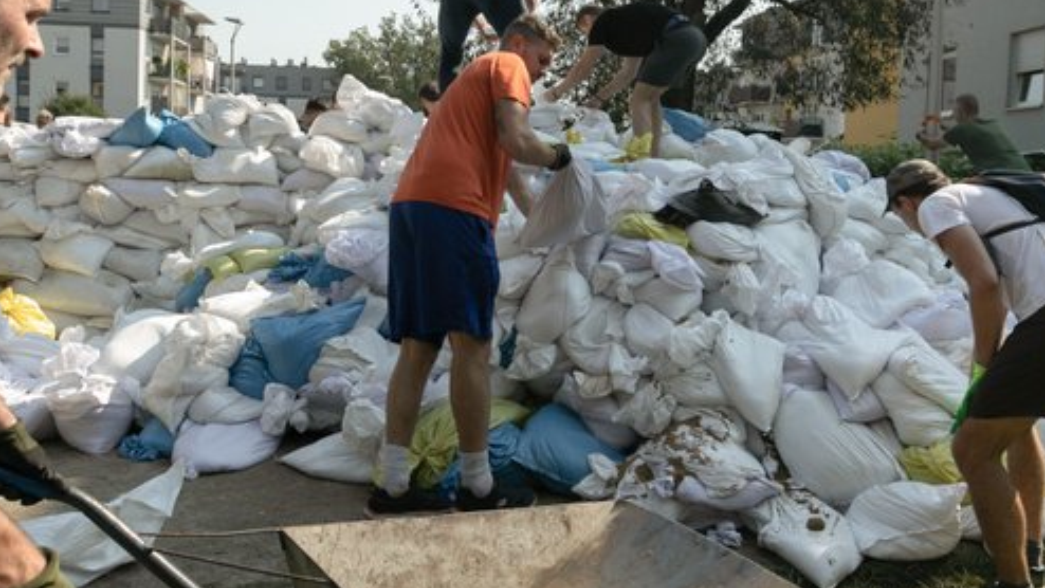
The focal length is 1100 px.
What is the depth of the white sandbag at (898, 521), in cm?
352.7
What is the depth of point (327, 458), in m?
4.17
